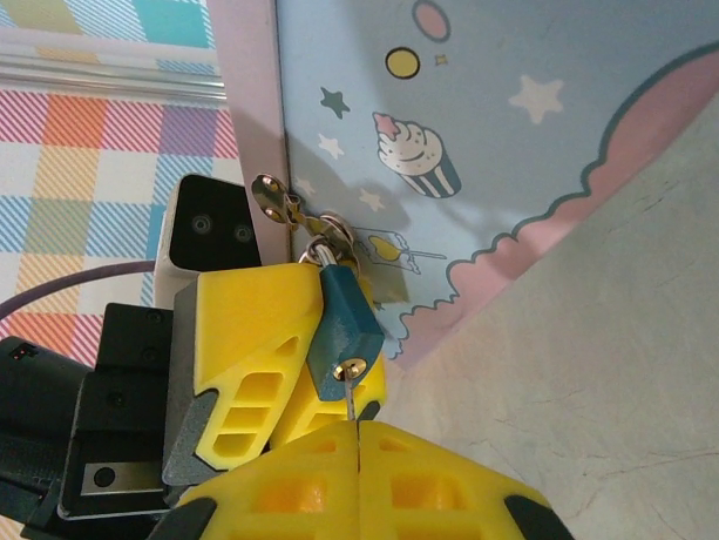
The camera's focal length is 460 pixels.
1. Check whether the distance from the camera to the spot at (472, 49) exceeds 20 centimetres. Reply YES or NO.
NO
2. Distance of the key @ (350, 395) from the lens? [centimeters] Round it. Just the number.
11
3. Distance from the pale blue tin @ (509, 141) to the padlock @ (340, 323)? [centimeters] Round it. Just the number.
5
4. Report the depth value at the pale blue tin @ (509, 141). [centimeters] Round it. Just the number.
7
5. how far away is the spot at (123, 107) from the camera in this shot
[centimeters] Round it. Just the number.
74
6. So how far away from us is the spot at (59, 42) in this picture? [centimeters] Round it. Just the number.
66
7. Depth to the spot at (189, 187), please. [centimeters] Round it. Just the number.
19
